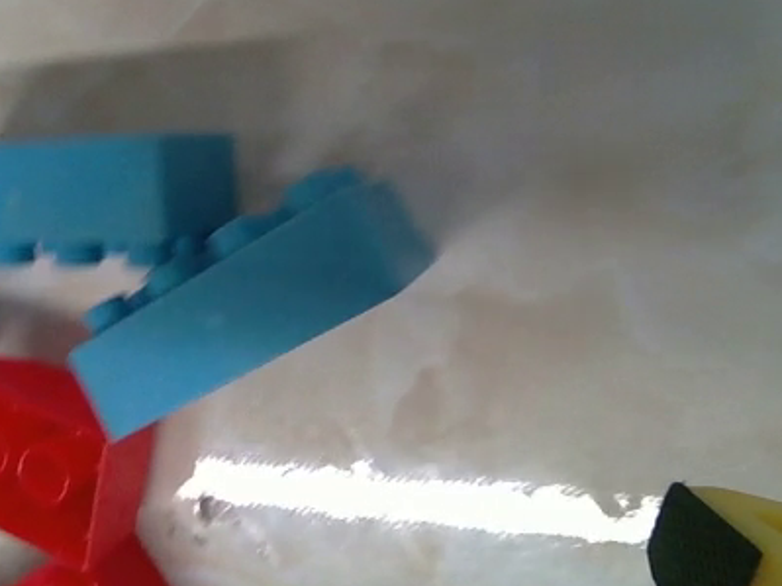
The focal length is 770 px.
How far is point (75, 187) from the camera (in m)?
0.140
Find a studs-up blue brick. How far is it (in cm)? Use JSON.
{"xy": [277, 277], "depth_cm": 12.8}
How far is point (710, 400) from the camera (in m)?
0.136
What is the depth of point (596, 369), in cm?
14.3
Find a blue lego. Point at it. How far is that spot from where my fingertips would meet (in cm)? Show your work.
Where the fingertips would meet: pixel (293, 527), depth ~ 9.3 cm
Blue lego: pixel (81, 198), depth ~ 13.9 cm
Forward = object depth - fingertip depth = 13.9 - 9.3 = 4.6 cm
Right of the fingertips ~ -3.8 cm
Down from the fingertips ~ -4.2 cm
Total distance = sqrt(forward**2 + right**2 + down**2) = sqrt(4.6**2 + (-3.8)**2 + (-4.2)**2) = 7.3 cm
